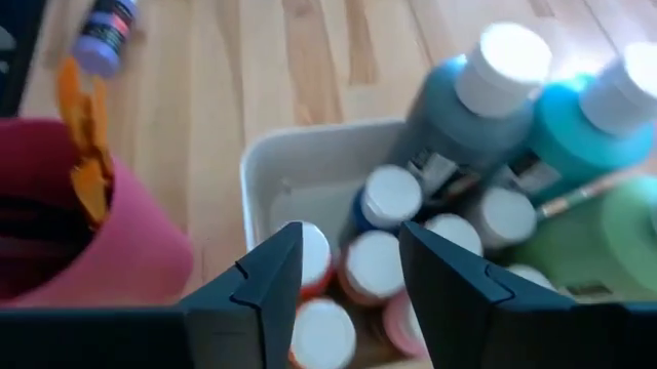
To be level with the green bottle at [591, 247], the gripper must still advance 18 mm.
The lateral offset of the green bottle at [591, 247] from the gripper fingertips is 94 mm to the right.
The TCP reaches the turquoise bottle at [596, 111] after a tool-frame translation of 96 mm to the right, 36 mm up and 38 mm forward.
